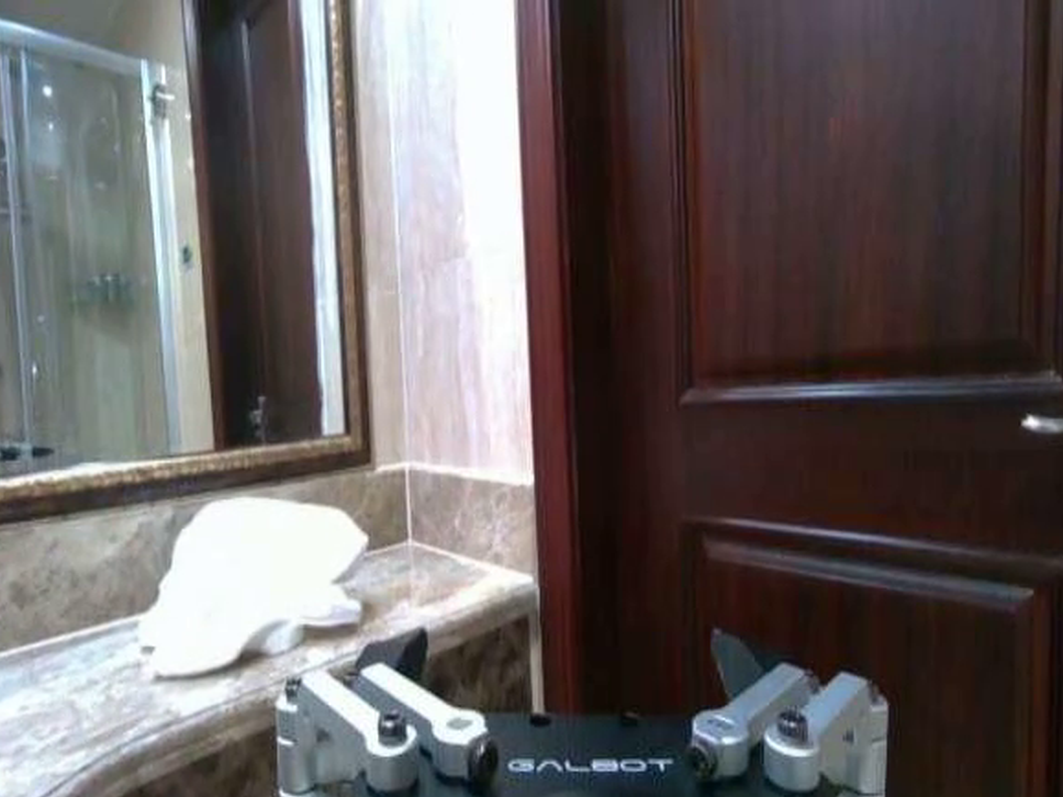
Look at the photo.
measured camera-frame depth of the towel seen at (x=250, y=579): 76.8 centimeters.
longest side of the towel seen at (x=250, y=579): 27.6 centimeters.
